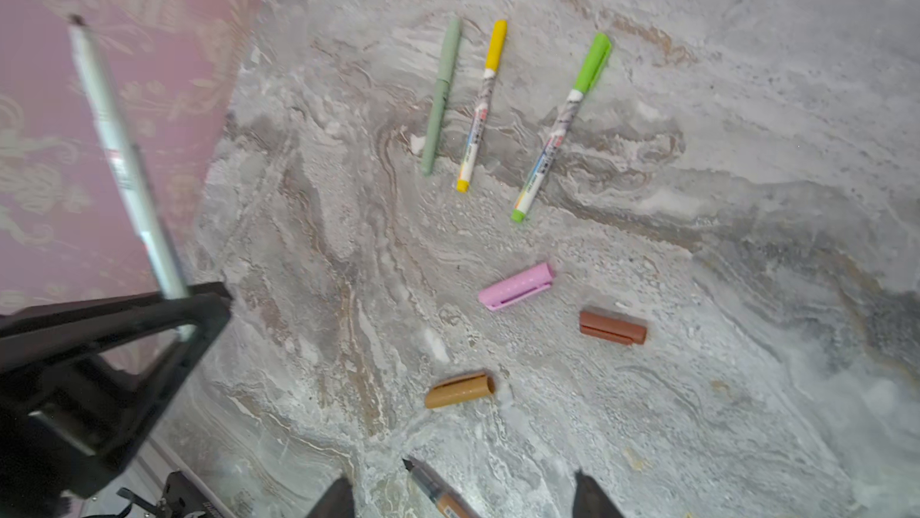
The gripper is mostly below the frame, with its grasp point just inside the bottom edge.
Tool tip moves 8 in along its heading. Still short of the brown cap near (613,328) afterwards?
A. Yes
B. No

B

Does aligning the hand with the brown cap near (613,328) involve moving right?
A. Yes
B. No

A

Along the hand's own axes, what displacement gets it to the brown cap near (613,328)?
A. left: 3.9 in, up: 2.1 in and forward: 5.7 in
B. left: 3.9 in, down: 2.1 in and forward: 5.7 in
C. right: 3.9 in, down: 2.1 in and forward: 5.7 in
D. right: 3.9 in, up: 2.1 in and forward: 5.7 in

C

